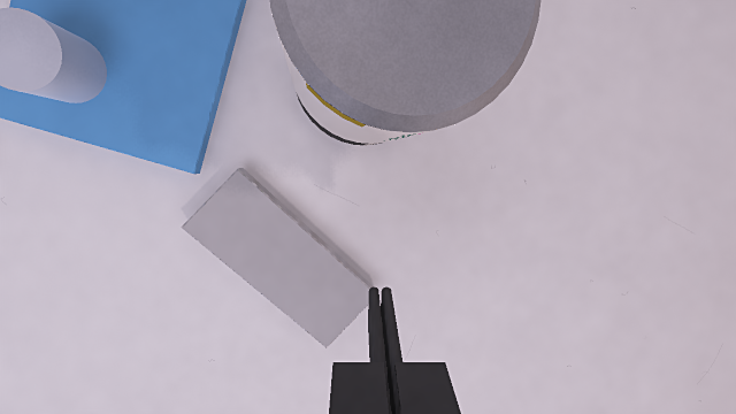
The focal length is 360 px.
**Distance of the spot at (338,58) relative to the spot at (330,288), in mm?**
136 millimeters.

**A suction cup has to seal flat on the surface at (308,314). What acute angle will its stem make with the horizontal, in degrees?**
90°.

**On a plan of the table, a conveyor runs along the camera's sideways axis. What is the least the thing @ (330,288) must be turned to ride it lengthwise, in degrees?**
45°.

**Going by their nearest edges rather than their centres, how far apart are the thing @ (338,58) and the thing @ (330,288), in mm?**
44 millimeters.

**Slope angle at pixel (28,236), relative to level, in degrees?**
0°.

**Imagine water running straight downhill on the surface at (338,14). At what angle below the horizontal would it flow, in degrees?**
0°.

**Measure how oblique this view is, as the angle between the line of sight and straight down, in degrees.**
11°.

